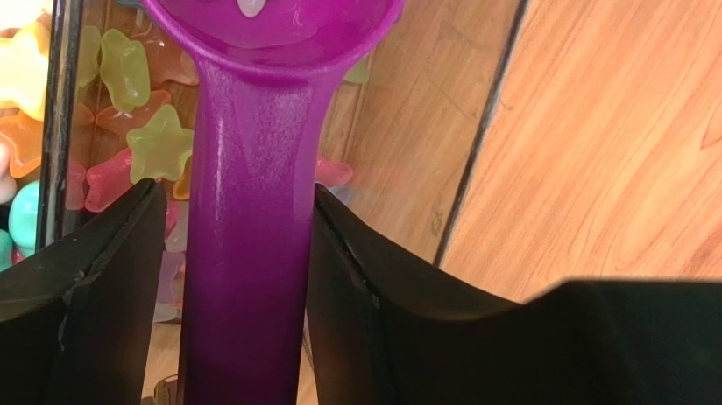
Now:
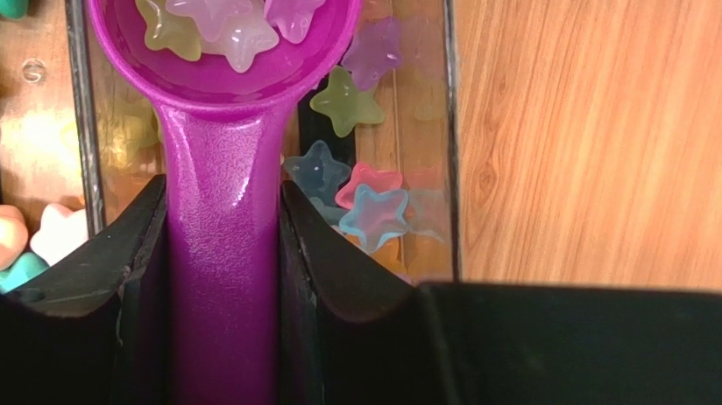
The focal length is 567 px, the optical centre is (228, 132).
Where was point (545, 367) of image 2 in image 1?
on the gripper
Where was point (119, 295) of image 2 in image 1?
on the gripper
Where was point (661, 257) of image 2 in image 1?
[472, 253]
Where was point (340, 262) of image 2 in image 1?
on the gripper
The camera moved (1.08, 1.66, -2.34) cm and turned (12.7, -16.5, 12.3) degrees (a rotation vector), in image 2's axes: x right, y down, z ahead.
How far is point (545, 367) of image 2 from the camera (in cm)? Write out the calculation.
In image 1: it moves with the camera, so can't triangulate
Estimated depth ≈ 3.2 cm
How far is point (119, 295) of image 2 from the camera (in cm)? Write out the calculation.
In image 1: it moves with the camera, so can't triangulate
Estimated depth ≈ 7.6 cm
